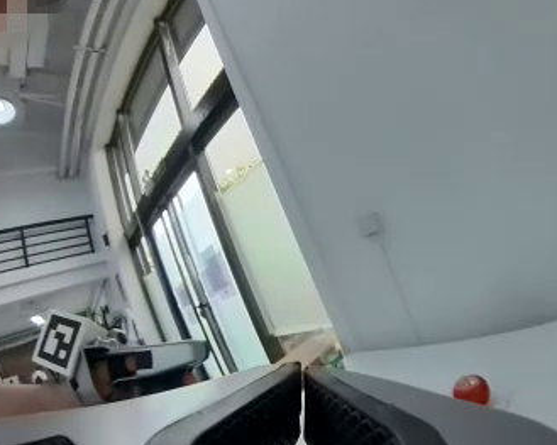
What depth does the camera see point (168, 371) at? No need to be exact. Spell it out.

Two hundred thirty-four millimetres

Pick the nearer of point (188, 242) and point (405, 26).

Point (405, 26)

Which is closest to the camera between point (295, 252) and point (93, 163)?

Point (295, 252)

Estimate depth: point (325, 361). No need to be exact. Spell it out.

One thousand twelve millimetres

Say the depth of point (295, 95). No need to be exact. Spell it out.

One thousand one hundred twelve millimetres

